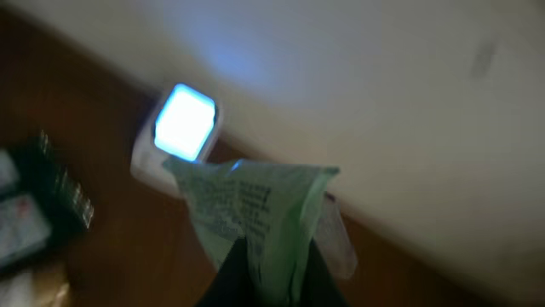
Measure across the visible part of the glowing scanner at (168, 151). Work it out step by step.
True size ≈ 15.3 cm
Endpoints: (150, 185), (201, 93)
Apparent size = √((201 − 150)² + (185 − 93)²) = 105 px
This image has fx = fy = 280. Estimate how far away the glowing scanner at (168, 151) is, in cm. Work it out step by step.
Distance = focal length × true size ÷ apparent size = 280 × 15.3 ÷ 105 = 40.8 cm
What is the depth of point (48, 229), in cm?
31.2
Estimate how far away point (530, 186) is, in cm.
38.8
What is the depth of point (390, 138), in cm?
40.8
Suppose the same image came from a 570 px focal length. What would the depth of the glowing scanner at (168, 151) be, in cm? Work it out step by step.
Distance = focal length × true size ÷ apparent size = 570 × 15.3 ÷ 105 = 83.1 cm
